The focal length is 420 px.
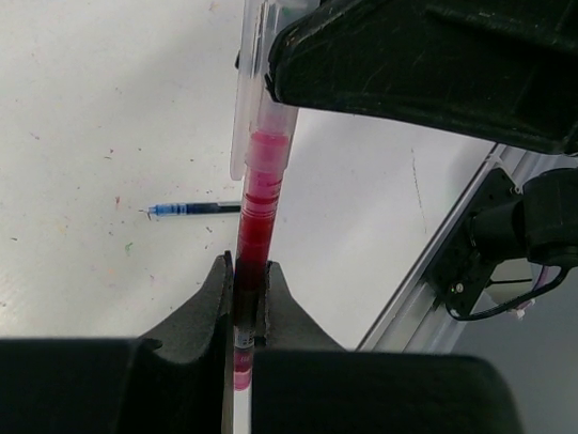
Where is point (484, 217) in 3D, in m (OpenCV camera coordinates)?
(0.217, 0.001, 0.472)

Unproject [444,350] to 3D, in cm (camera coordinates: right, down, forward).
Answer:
(16.6, 14.2, 45.1)

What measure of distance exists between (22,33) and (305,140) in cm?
26.1

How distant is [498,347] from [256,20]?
0.523 meters

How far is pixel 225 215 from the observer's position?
371 mm

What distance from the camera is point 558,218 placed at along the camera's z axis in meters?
0.380

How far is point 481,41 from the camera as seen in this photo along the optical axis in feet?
0.314

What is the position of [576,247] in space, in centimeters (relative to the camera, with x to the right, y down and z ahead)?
(25.2, 2.7, 37.5)

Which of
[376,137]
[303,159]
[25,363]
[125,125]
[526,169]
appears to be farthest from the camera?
[526,169]

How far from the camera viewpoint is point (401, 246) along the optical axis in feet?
1.495

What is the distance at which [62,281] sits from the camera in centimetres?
30.1

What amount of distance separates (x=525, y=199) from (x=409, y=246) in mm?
120

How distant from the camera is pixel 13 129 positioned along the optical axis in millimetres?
306

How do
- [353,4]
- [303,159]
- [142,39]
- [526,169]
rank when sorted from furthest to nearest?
[526,169] → [303,159] → [142,39] → [353,4]

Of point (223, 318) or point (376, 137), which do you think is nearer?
point (223, 318)

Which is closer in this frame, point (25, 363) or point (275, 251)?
point (25, 363)

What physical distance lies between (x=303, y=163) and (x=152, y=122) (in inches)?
5.91

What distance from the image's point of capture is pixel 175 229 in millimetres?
348

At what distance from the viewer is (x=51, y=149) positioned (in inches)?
12.44

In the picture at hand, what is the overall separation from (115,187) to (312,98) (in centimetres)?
28.5

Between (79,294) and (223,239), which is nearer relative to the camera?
(79,294)

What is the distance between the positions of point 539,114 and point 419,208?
37.9 centimetres

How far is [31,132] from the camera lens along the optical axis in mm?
312
